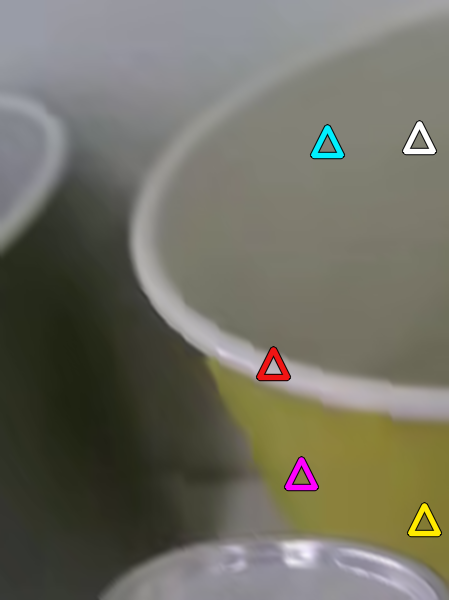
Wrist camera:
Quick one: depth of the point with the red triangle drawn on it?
About 16.0 cm.
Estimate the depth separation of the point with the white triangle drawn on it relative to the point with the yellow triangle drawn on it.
About 13.1 cm.
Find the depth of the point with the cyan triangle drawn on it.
About 29.3 cm.
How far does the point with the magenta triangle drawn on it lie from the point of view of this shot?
About 18.7 cm.
